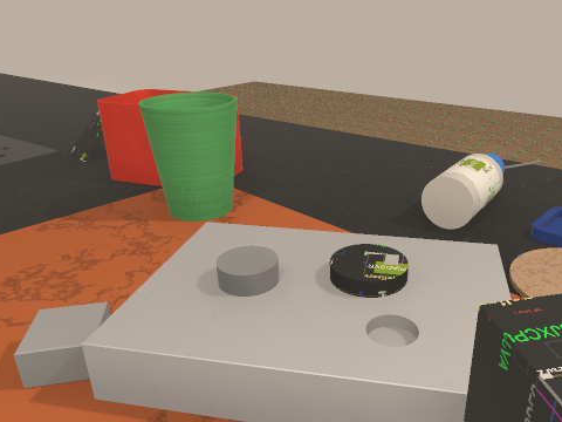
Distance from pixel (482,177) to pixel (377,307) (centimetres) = 23.0cm
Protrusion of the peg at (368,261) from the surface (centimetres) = 1.0cm
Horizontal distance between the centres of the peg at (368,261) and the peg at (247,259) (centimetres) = 7.2cm
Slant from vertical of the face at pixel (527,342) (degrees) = 90°
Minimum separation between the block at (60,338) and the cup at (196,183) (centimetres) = 16.4cm
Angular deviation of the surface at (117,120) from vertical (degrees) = 0°
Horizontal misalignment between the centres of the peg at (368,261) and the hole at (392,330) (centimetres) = 5.4cm
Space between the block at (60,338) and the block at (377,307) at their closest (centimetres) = 0.6cm
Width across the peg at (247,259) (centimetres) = 3.6cm
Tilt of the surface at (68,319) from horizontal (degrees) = 0°
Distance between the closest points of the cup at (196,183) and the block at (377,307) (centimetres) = 7.9cm
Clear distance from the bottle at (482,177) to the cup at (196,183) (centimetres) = 17.8cm
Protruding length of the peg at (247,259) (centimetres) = 1.4cm
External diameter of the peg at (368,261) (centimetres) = 4.7cm
